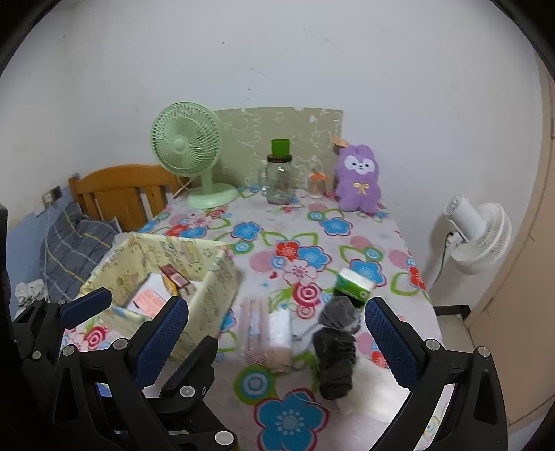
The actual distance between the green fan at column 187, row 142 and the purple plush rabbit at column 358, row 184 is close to 468 millimetres.
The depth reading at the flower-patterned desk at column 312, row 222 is 530 millimetres.
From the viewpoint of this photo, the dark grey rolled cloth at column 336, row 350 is 223 millimetres away.
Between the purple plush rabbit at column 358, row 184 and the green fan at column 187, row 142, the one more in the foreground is the green fan.
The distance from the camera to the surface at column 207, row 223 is 538 millimetres.
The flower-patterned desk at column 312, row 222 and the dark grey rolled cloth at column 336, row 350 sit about 353 millimetres from each other.
